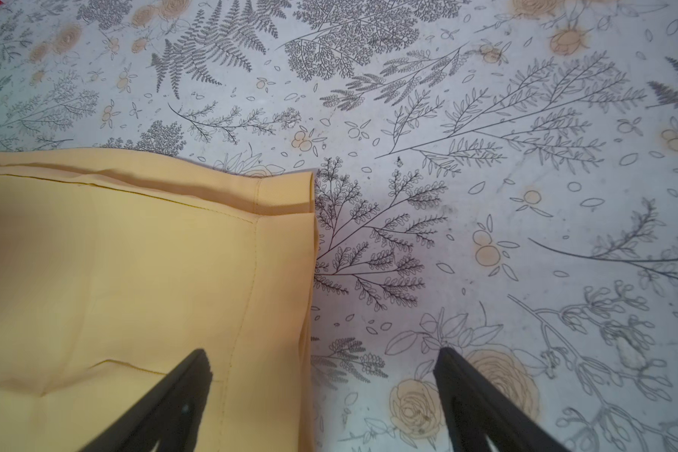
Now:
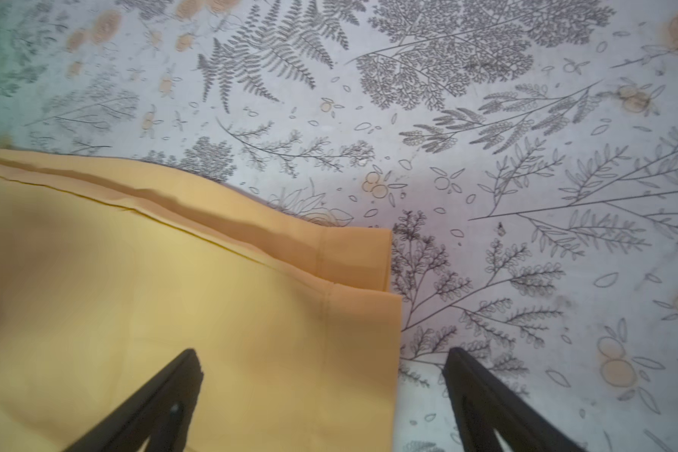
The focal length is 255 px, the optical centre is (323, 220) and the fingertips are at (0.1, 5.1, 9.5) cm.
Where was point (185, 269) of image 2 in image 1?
[138, 227]
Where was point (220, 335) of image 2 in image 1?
[171, 278]
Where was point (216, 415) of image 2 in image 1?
[163, 342]
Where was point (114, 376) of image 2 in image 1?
[76, 332]
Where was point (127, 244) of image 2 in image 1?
[86, 215]
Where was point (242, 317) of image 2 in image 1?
[189, 259]
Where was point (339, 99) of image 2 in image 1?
[271, 77]
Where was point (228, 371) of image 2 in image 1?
[175, 305]
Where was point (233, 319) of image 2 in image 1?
[182, 262]
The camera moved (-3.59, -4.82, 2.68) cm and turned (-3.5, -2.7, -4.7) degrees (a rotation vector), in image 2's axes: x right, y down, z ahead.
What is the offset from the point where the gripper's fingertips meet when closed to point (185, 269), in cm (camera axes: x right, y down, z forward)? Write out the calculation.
Match in image 1: (138, 227)
Lens distortion: small
Without the rotation = (138, 227) rotated by (3.5, 2.7, 4.7) degrees = (156, 197)
Shift in y = 197 − 269 = -72 px
Pixels from centre = 197 − 220 = -23 px
Depth = (focal length × move down − pixels from centre × move ahead) ÷ shift = (255 × (-4.82) − (-23) × 2.68) ÷ (-72) = (-1229.1 − (-61.64)) ÷ (-72) = -1167.46 ÷ (-72) = 16.2 cm
Right of the camera ≈ -8.8 cm
Down from the camera ≈ 2.9 cm
Offset = (right, down, depth) − fingertips = (-8.8, 2.9, 16.2) − (0.1, 5.1, 9.5) = (-8.9, -2.2, 6.7) cm
Between the fingers? no
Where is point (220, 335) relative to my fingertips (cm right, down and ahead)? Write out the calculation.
Match in image 1: (171, 278)
Lens distortion: small
Without the rotation = (171, 278) rotated by (3.5, 2.7, 4.7) degrees = (185, 249)
Shift in y = 249 − 335 = -86 px
Pixels from centre = 249 − 220 = 29 px
Depth = (focal length × move down − pixels from centre × move ahead) ÷ shift = (255 × (-4.82) − 29 × 2.68) ÷ (-86) = (-1229.1 − 77.72) ÷ (-86) = -1306.82 ÷ (-86) = 15.2 cm
Right of the camera ≈ -6.1 cm
Down from the camera ≈ 6.4 cm
Offset = (right, down, depth) − fingertips = (-6.1, 6.4, 15.2) − (0.1, 5.1, 9.5) = (-6.2, 1.3, 5.7) cm
Between the fingers? no
